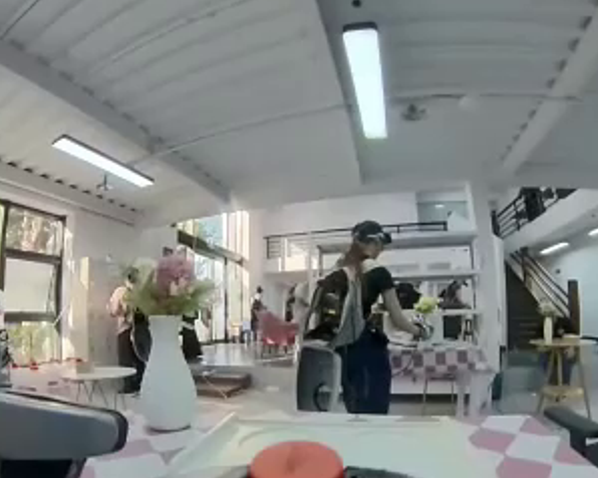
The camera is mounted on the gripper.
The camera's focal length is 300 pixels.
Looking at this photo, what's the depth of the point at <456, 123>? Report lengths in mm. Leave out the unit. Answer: 3048
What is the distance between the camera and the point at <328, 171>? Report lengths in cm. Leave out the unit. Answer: 421.7
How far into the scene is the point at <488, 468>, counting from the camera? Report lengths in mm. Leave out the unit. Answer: 159
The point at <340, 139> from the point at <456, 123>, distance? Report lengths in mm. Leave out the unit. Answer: 1261
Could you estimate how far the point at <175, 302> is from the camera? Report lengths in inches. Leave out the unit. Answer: 19.8
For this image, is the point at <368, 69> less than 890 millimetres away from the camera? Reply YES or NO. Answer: NO
